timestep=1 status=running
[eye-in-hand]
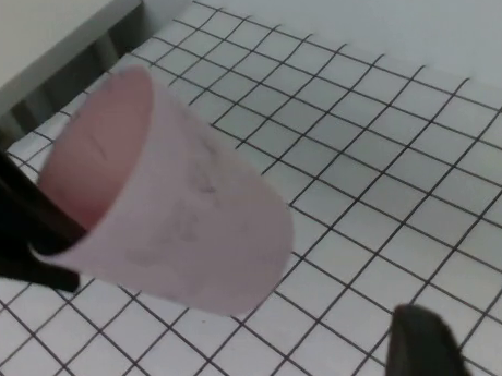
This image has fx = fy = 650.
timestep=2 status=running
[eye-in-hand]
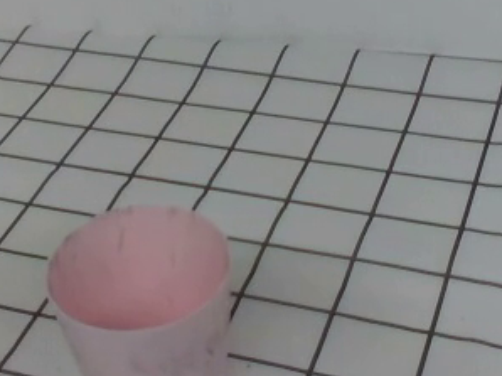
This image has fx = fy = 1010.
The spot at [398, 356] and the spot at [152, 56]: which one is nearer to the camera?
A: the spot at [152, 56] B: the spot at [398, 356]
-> B: the spot at [398, 356]
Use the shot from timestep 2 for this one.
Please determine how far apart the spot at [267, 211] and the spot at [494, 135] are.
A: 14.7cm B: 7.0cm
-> A: 14.7cm
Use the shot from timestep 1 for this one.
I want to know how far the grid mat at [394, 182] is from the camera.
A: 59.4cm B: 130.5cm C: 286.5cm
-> A: 59.4cm
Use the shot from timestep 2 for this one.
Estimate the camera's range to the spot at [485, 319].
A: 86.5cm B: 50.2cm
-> B: 50.2cm
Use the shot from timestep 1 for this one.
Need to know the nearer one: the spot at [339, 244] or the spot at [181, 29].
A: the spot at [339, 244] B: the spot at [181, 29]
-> A: the spot at [339, 244]
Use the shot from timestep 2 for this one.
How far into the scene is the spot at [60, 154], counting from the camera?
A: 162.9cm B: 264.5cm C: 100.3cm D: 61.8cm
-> D: 61.8cm
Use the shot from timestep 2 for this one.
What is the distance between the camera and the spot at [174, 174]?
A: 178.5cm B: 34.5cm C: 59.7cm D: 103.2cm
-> C: 59.7cm
